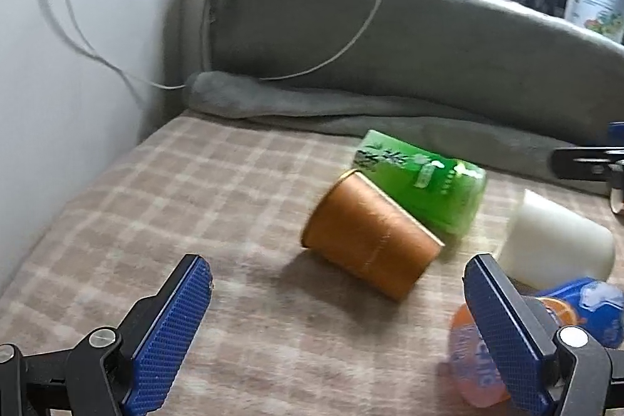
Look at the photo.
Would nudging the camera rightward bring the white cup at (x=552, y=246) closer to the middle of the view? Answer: yes
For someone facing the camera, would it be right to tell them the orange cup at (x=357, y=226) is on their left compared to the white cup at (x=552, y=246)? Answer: no
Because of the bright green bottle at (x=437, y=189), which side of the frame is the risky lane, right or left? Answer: right
